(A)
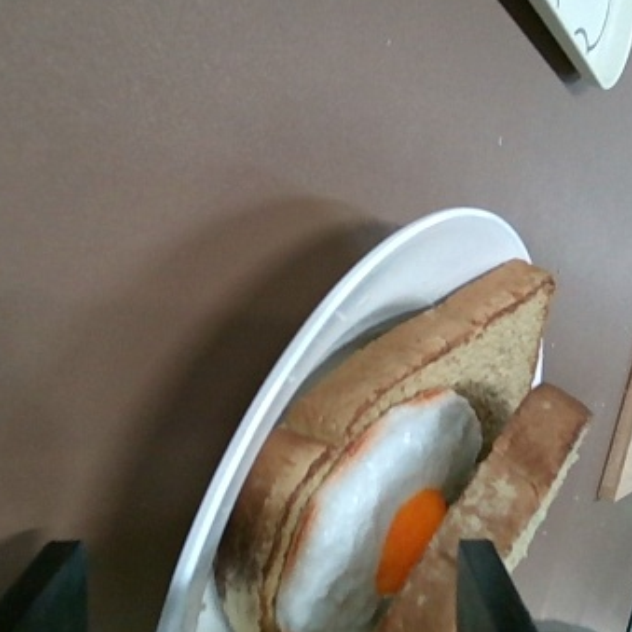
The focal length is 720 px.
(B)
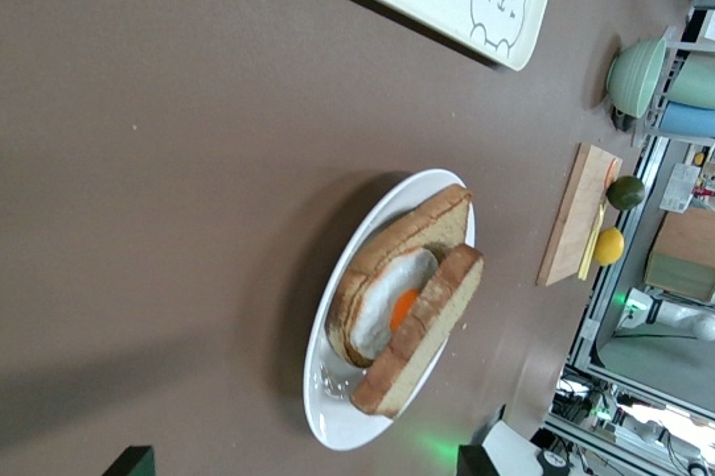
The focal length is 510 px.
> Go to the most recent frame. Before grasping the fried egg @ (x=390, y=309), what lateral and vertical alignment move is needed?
4 centimetres right, then 1 centimetre up
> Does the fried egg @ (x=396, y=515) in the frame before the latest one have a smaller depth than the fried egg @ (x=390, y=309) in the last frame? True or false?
True
